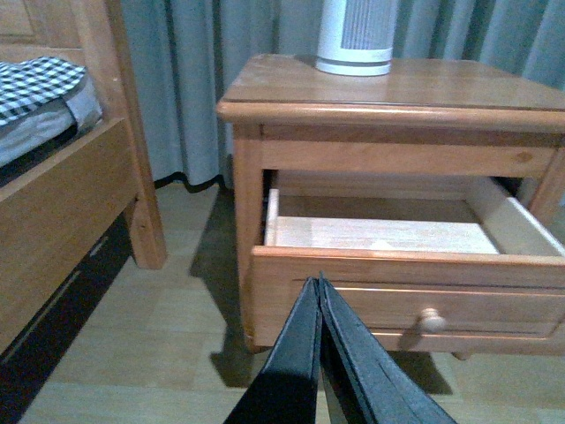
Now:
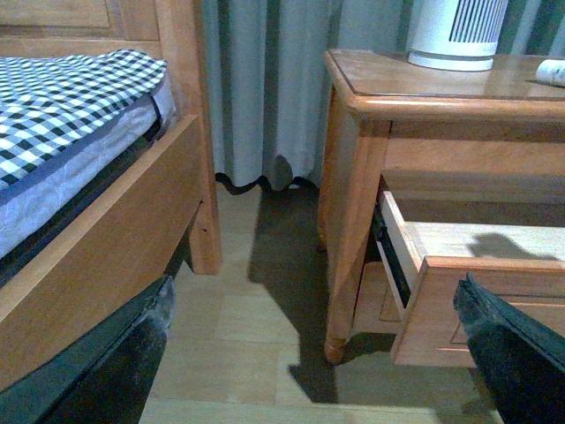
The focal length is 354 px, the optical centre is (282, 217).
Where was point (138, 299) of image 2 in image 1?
on the gripper
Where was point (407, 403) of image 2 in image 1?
hidden
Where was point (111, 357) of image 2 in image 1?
on the gripper
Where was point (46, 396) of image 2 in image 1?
on the gripper
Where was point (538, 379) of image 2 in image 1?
on the gripper
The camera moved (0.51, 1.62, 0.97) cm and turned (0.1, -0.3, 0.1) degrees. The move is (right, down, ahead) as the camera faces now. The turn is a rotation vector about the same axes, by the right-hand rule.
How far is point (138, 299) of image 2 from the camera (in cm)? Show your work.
Match in image 1: it moves with the camera, so can't triangulate
Depth ≈ 8.6 cm
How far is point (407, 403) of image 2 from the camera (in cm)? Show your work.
Match in image 1: hidden, so can't triangulate
Depth ≈ 57.8 cm
